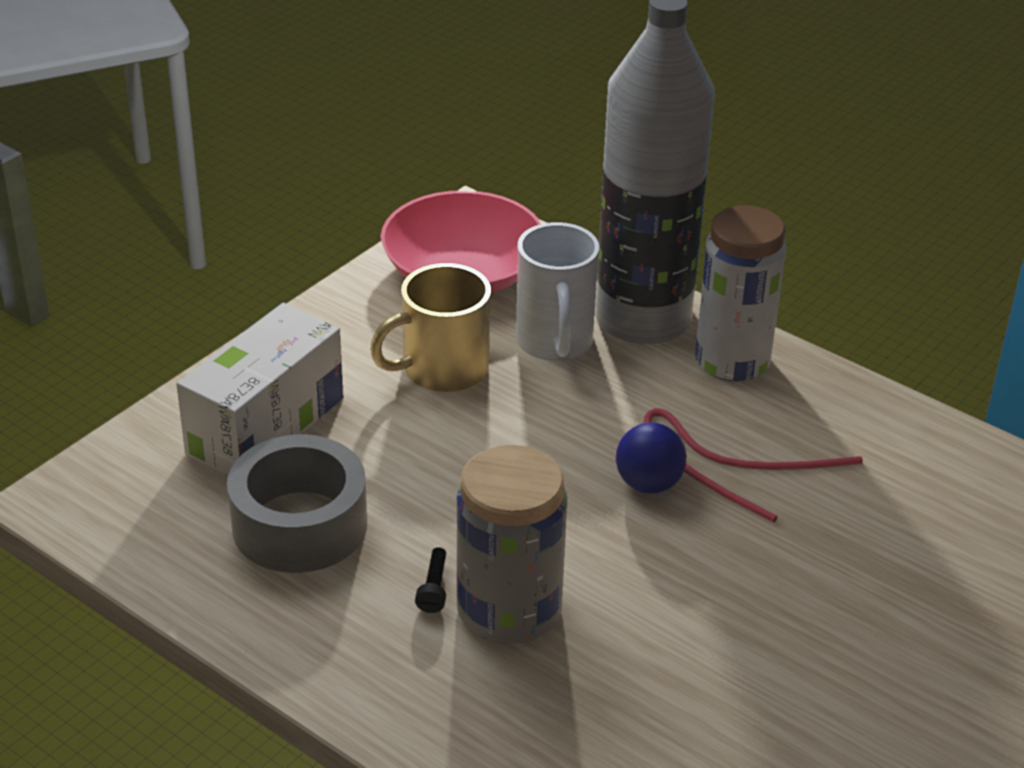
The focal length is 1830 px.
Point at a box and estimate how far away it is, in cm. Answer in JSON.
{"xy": [261, 387], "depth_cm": 144.6}
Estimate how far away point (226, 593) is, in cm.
137.6
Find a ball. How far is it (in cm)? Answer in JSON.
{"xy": [651, 457], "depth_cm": 143.3}
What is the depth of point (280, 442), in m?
1.438
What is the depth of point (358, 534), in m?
1.410
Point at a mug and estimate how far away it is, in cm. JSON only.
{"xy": [441, 337], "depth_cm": 152.9}
